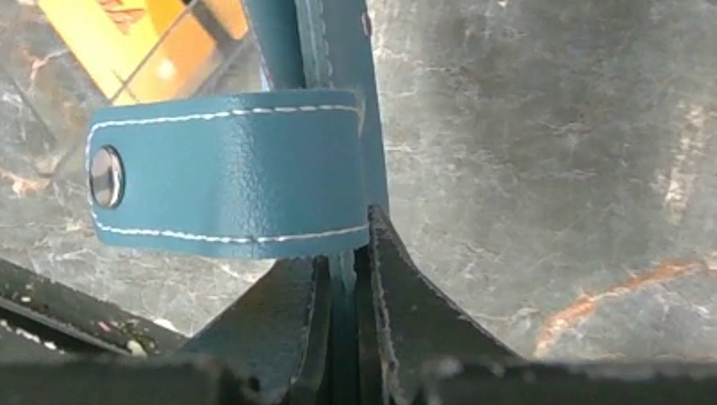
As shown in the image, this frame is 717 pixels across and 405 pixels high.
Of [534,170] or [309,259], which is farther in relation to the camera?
[534,170]

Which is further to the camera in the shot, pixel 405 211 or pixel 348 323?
pixel 405 211

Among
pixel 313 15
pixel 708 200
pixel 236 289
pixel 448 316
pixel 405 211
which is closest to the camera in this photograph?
pixel 448 316

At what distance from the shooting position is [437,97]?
0.323 metres

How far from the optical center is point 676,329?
311 mm

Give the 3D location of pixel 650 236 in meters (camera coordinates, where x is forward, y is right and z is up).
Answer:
(0.307, 0.115, -0.013)

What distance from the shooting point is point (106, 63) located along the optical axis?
0.349 m

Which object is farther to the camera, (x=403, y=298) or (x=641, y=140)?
(x=641, y=140)

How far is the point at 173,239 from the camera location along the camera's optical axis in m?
0.105

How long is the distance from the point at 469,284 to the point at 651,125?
100mm

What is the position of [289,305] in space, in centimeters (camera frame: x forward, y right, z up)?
(9.5, -0.8, -1.2)

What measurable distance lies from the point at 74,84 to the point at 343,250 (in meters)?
0.319

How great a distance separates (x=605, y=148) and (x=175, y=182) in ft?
0.777

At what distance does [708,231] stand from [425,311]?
0.242 m

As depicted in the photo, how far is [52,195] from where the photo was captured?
0.401m

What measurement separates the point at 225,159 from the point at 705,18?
0.805 feet

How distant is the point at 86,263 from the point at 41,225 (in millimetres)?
33

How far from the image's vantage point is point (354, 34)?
0.439 ft

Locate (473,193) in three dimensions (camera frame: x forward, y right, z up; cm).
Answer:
(32.7, 4.9, 0.4)

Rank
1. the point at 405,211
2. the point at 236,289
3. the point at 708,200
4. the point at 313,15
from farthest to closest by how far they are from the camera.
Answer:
1. the point at 236,289
2. the point at 405,211
3. the point at 708,200
4. the point at 313,15

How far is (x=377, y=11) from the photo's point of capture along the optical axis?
12.73 inches

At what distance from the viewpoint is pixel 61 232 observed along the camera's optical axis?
40.4 cm

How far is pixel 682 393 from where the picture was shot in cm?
3.4
